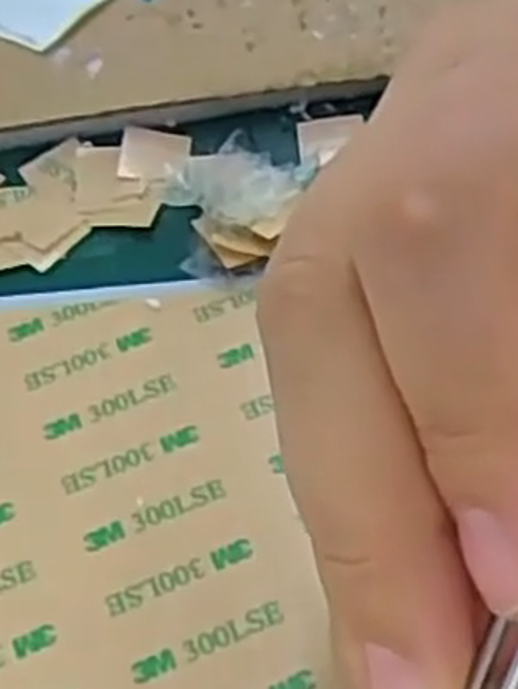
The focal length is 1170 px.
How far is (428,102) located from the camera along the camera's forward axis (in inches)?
4.59

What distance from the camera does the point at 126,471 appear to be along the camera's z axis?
217 millimetres

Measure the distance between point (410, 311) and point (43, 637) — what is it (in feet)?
0.374

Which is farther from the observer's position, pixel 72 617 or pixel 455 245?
pixel 72 617

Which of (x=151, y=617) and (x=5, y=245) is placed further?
(x=5, y=245)

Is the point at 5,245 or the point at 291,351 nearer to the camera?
the point at 291,351

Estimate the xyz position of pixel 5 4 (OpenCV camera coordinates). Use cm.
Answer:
(-6.1, -8.3, 28.6)

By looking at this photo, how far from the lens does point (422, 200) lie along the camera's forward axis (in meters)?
0.110

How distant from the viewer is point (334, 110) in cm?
26.8

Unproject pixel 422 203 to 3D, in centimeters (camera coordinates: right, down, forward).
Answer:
(1.5, -1.3, 11.0)

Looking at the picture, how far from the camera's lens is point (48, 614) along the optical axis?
203mm

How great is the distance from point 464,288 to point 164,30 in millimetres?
185

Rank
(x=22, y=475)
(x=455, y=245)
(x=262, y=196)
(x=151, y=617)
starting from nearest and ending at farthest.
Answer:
(x=455, y=245), (x=151, y=617), (x=22, y=475), (x=262, y=196)

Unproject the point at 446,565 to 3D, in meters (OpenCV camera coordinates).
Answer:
(0.020, 0.023, 0.122)

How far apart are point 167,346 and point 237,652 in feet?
0.214

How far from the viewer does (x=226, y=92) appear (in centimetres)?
26.4

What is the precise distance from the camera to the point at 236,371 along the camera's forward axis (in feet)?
0.745

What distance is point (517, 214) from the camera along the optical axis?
0.110 meters

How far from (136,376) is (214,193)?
0.043 metres

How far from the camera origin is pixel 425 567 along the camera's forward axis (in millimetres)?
122

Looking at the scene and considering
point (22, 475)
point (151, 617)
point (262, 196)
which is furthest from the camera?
point (262, 196)

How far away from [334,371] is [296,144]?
0.490 ft
